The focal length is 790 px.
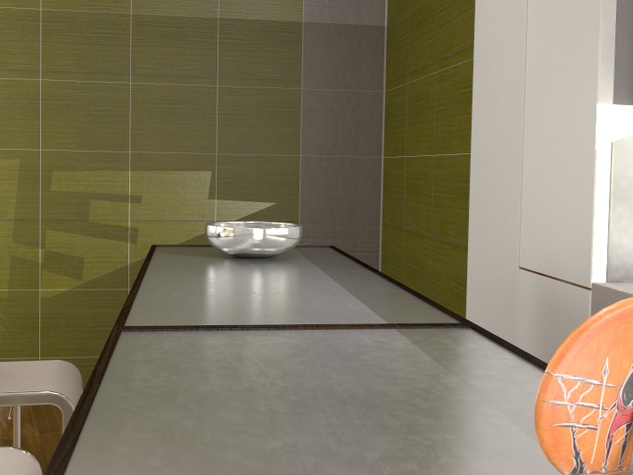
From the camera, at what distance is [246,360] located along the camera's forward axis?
1189mm

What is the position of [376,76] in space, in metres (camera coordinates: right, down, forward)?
(0.38, -1.02, 4.95)

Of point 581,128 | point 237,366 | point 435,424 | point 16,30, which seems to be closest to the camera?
point 435,424

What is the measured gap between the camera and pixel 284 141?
490 centimetres

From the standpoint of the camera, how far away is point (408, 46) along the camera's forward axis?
4.44 meters

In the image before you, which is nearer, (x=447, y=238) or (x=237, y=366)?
(x=237, y=366)

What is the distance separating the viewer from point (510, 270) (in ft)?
10.00

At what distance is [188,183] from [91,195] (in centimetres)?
58

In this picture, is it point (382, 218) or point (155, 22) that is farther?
point (382, 218)

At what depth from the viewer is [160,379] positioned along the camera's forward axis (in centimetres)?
107

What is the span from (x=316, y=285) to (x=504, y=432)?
3.59ft

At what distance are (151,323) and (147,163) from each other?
3.46 m

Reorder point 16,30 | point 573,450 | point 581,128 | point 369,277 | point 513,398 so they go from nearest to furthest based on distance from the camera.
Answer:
1. point 573,450
2. point 513,398
3. point 369,277
4. point 581,128
5. point 16,30

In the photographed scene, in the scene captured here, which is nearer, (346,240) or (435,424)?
(435,424)

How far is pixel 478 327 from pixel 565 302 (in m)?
1.27

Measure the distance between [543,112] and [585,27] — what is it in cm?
37

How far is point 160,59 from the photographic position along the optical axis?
473 centimetres

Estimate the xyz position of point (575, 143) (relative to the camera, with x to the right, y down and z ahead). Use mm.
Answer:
(831, -301, 2540)

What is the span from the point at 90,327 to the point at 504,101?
292 cm

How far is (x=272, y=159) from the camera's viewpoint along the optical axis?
16.1 ft

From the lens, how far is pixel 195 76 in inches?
188

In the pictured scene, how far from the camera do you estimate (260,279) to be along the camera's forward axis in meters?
2.05

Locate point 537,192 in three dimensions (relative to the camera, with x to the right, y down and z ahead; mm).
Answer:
(785, -159, 2821)
